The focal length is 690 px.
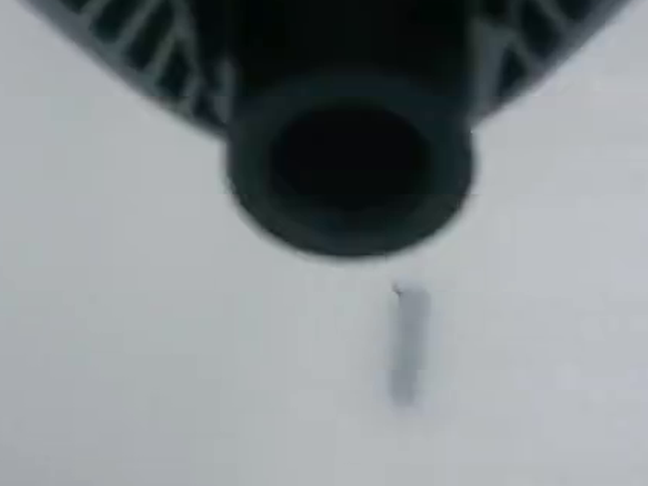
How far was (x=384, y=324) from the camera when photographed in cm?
28.2

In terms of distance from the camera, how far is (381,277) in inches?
11.11

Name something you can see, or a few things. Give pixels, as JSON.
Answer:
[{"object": "black sleeve", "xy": [349, 168]}]

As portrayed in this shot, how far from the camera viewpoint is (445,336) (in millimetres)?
281

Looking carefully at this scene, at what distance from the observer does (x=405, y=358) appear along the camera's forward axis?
281 mm

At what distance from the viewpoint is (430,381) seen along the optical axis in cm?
28.1
